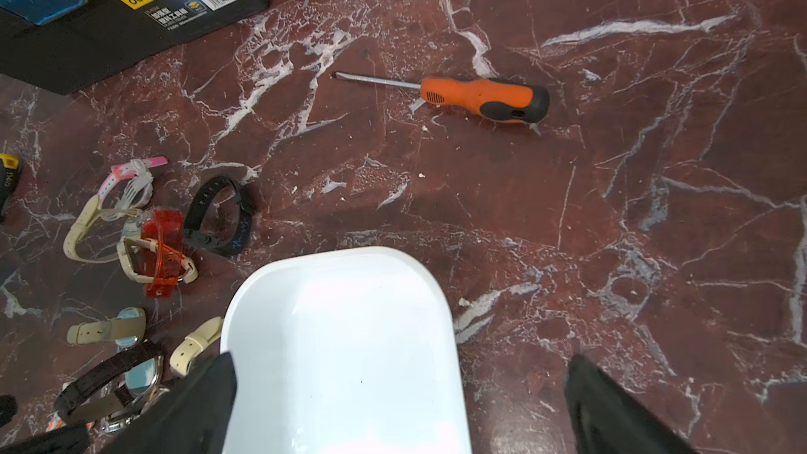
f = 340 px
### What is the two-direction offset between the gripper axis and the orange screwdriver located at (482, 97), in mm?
68 mm to the right, 21 mm up

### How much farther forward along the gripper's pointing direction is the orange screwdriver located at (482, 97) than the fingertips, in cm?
20.2 cm

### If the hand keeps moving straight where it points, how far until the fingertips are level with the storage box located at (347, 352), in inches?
4.8 in

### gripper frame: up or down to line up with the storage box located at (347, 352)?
Down

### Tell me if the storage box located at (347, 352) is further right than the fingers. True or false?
False

